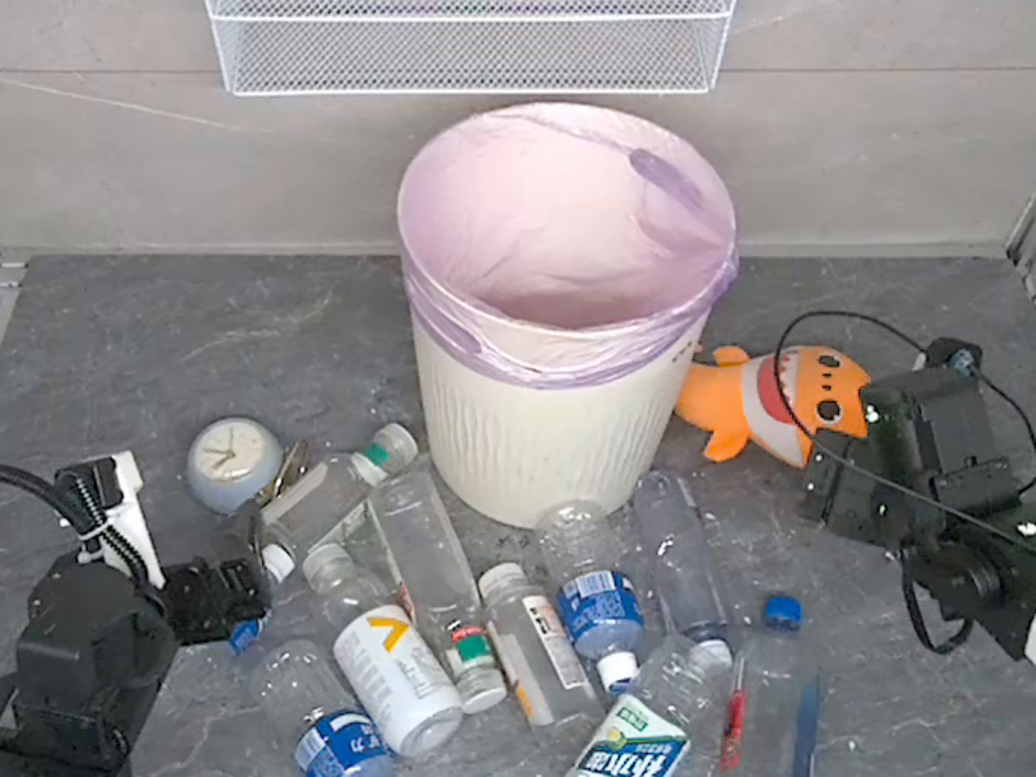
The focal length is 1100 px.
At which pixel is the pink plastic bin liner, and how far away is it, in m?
(547, 246), 1.029 m
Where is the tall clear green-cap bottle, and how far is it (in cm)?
(411, 517), 101.4 cm
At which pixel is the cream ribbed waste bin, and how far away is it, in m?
(502, 444), 0.900 m
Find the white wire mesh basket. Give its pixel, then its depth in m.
(290, 9), 0.952 m
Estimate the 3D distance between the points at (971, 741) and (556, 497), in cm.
38.4
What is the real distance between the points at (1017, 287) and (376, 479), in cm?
76.1
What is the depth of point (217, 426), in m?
1.031
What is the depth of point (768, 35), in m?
1.051
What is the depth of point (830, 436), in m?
0.769
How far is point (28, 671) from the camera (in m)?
0.587
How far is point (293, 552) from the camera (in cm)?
94.7
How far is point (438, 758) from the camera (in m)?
0.875
